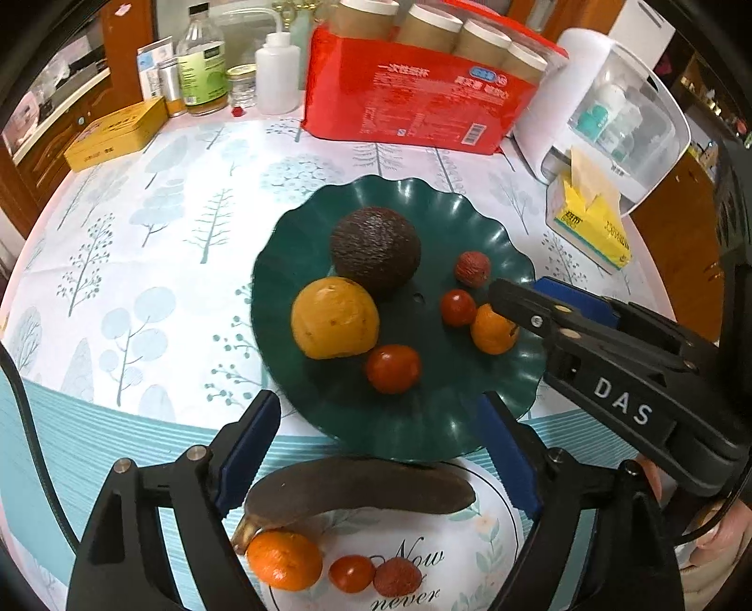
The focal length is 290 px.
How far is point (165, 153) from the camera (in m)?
0.262
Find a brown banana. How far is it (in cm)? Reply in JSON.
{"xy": [357, 489], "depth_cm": 14.2}
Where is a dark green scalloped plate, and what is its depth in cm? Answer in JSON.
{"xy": [465, 423], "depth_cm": 18.5}
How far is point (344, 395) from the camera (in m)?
0.184
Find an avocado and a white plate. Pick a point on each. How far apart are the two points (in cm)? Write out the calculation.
Avocado: pixel (374, 249), depth: about 17.8 cm
White plate: pixel (494, 541), depth: about 16.3 cm
Offset in the image plane: about 23.8 cm
Depth offset = 17.8 - 16.3 = 1.5 cm
Distance = sqrt(offset in the image plane^2 + depth offset^2) = sqrt(23.8^2 + 1.5^2) = 23.8 cm
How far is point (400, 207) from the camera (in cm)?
25.4
